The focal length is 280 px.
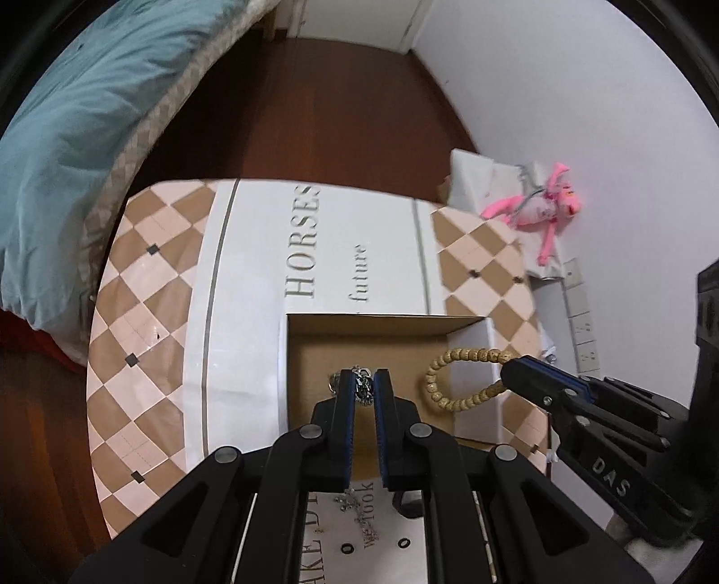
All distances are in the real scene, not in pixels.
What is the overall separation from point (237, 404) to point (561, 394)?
0.791ft

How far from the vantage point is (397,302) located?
288 millimetres

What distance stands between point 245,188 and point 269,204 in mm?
41

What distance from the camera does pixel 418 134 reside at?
3.567ft

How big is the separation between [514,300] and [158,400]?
1.422ft

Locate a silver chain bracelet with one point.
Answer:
(361, 387)

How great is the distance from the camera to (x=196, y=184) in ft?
0.87

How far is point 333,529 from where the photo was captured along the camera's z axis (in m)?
0.20

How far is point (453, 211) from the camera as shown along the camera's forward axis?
35.4 cm

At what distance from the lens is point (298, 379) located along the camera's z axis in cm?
23.5

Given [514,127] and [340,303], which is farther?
[514,127]

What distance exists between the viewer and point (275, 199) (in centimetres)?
28.6

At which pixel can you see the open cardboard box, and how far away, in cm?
(314, 350), 24.7 cm

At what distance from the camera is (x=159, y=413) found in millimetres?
190

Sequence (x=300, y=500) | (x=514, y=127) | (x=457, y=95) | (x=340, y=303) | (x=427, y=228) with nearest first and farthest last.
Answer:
(x=300, y=500) < (x=340, y=303) < (x=427, y=228) < (x=514, y=127) < (x=457, y=95)

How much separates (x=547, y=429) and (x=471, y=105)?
1.40 m

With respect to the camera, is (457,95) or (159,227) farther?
(457,95)

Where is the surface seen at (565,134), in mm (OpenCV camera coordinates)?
(662, -553, 576)

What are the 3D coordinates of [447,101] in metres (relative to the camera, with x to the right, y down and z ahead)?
(0.484, -1.143, 1.179)
